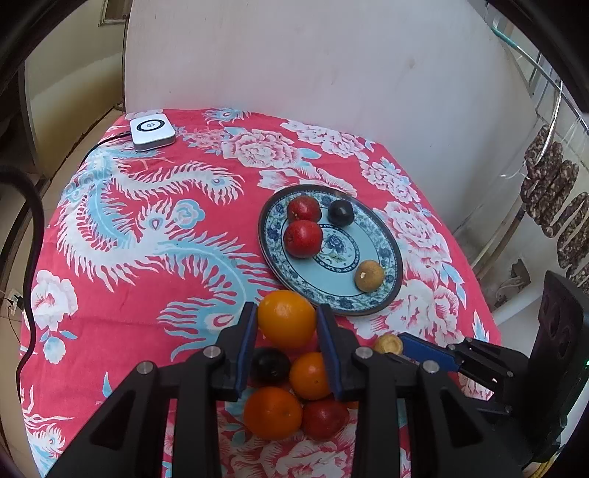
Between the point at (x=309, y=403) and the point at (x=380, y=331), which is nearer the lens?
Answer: the point at (x=309, y=403)
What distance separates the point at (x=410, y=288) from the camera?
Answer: 211 millimeters
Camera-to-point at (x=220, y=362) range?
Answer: 73 millimeters
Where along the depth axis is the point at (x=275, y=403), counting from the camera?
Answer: 100 millimeters
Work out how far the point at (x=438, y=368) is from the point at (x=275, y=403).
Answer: 82 millimeters
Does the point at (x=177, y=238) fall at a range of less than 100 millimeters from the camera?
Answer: no
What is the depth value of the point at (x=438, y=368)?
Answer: 60 millimeters
